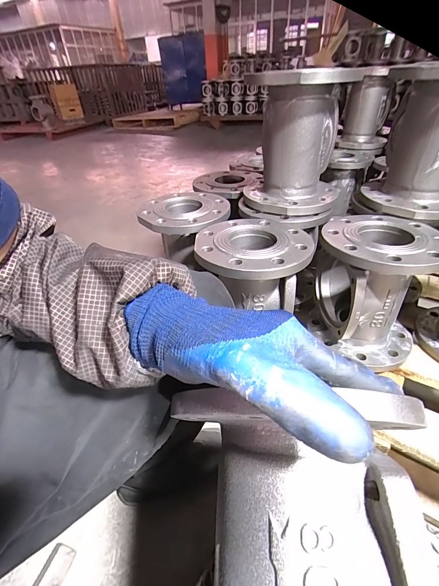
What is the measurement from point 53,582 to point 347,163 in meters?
1.104

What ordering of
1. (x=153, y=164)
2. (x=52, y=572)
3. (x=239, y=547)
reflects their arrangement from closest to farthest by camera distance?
(x=239, y=547), (x=52, y=572), (x=153, y=164)

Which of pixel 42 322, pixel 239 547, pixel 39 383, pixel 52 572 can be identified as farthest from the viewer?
pixel 52 572

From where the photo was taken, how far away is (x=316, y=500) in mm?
175

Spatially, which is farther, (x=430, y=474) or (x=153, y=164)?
(x=153, y=164)

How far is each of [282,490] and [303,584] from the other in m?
0.043

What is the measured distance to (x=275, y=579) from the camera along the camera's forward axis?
0.161 metres

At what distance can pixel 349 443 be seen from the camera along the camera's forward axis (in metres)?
0.136

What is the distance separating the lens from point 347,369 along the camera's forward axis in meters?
0.185

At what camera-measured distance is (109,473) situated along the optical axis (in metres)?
0.287

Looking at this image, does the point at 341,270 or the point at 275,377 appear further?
the point at 341,270

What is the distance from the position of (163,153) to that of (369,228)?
8.022ft

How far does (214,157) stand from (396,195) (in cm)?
210.5

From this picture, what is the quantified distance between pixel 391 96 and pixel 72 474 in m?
1.175

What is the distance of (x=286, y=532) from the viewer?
168 millimetres

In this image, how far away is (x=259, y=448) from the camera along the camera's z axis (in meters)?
0.196

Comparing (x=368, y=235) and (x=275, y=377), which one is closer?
(x=275, y=377)

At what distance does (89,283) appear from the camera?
0.212 meters

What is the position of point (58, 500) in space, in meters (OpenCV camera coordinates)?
(-0.151, 0.195, 0.272)

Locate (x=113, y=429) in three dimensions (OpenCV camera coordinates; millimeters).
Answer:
(-95, 122, 259)

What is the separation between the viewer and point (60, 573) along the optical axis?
447 mm

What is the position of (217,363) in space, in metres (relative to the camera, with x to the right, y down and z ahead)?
(-0.001, 0.038, 0.154)

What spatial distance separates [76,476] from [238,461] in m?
0.171
